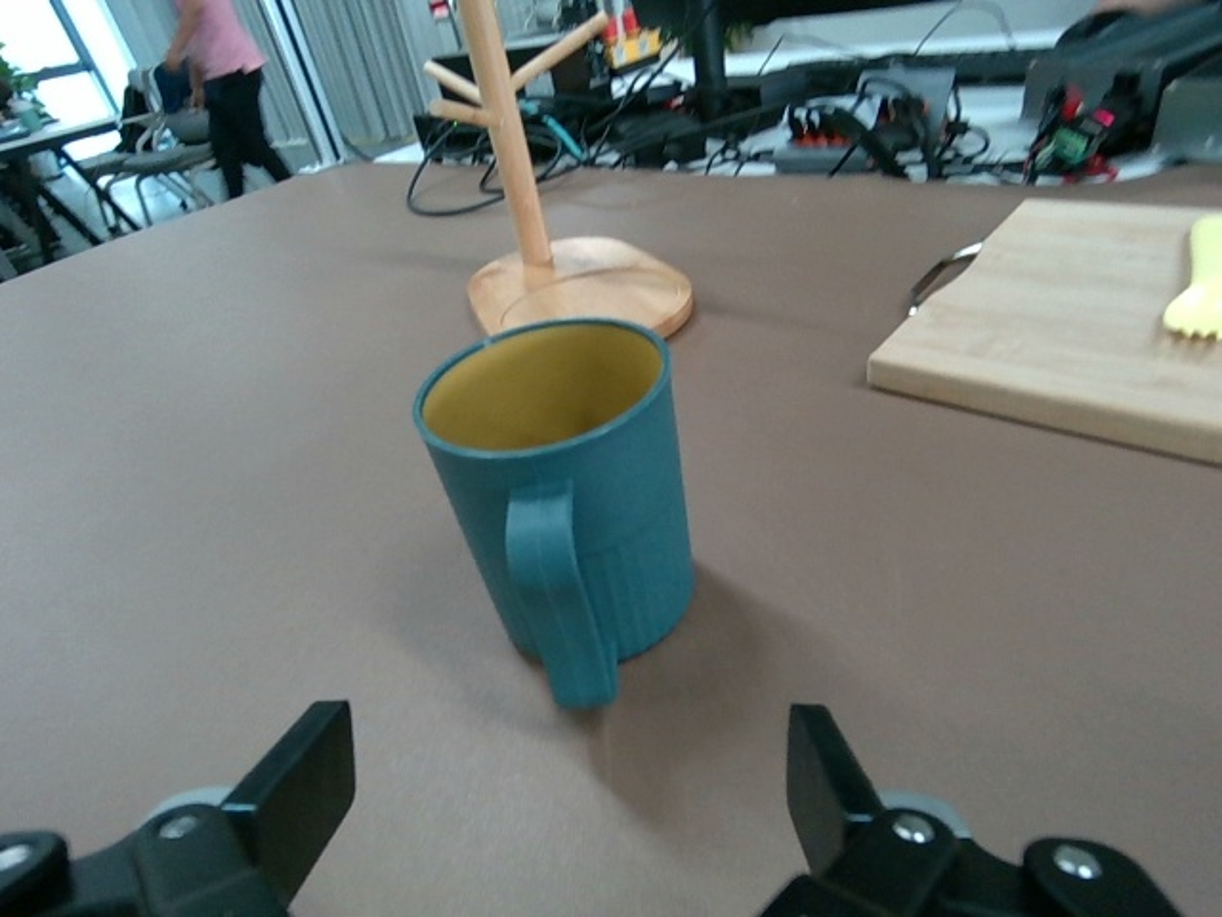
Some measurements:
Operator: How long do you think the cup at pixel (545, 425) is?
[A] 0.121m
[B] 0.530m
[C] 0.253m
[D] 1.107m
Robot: A
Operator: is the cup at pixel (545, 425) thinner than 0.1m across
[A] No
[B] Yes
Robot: B
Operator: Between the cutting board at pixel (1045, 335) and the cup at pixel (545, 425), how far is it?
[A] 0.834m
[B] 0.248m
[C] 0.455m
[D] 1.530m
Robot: B
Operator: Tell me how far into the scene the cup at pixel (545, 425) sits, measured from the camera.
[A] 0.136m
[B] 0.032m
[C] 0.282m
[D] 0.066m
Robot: C
